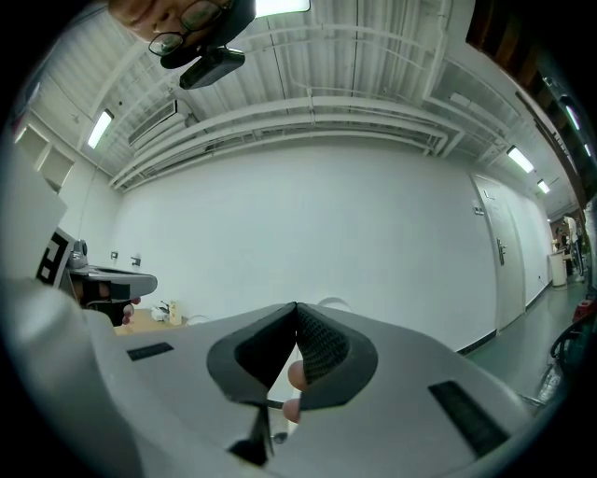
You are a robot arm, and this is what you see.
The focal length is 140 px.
[request] From where this photo was taken, how far away is the point at (270, 204)?
Options: 80 cm | 121 cm | 35 cm | 53 cm
[reply] 121 cm
[request] From the camera, how far is the point at (406, 325)?
Options: 78 cm | 39 cm
[reply] 78 cm
[request] Which one is deeper in the image, the point at (233, 180) or the point at (366, 193)?
Options: the point at (233, 180) | the point at (366, 193)
[reply] the point at (233, 180)
[request] Please tell me the depth of the point at (393, 137) as seen from the camera.
Options: 52 cm | 110 cm
[reply] 110 cm
[request] Give me the depth of the point at (274, 168).
Options: 133 cm | 277 cm
[reply] 133 cm
